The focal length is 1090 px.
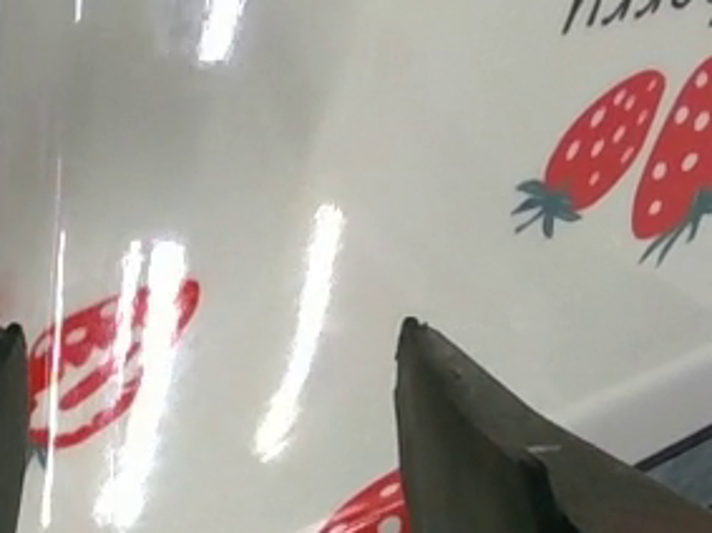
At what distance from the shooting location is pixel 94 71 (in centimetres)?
14.2

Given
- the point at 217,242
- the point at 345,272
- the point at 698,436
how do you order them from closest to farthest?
1. the point at 217,242
2. the point at 345,272
3. the point at 698,436

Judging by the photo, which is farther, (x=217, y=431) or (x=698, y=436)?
(x=698, y=436)

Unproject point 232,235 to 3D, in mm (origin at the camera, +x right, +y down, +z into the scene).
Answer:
(-21, -5, 180)

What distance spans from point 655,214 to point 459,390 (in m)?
0.17

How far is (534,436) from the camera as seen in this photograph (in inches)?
4.24

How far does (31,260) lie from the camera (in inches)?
6.09

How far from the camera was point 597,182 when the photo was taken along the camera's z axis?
0.25 metres

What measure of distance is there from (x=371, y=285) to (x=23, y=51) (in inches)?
3.89

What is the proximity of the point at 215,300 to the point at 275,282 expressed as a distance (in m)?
0.01

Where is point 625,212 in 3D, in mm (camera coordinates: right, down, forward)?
(62, -13, 265)

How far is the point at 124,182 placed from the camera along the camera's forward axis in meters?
0.16

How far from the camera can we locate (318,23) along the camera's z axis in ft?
0.54

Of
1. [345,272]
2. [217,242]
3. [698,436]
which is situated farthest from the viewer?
[698,436]

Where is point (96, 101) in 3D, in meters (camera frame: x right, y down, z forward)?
(-0.036, -0.022, 0.145)

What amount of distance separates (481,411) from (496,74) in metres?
0.10

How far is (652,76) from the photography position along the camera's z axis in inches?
9.30

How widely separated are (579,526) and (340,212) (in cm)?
11.5

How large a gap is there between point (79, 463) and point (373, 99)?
82mm

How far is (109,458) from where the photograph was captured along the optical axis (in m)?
0.20

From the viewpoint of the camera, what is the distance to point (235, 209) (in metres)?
0.18

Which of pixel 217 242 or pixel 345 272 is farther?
pixel 345 272
